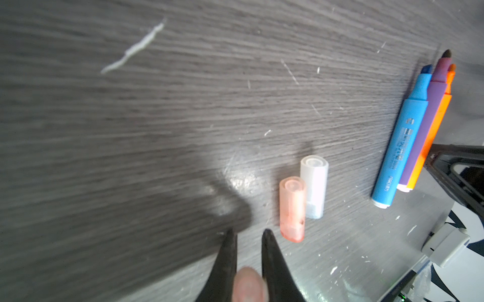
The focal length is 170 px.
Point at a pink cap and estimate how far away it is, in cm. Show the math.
Pixel: (293, 189)
Opposite edges: (293, 176), (293, 241)
Size in pixels = 241 - 176 = 65 px
Actual size: about 3.8 cm
Distance = focal length * actual size / size in pixels = 170 * 3.8 / 65 = 9.9 cm
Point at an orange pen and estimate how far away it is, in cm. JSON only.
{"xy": [446, 100], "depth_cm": 15.6}
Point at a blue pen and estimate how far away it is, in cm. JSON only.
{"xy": [414, 106], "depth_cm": 14.0}
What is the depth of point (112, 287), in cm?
7.2
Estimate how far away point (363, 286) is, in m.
0.258
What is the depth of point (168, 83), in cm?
6.0
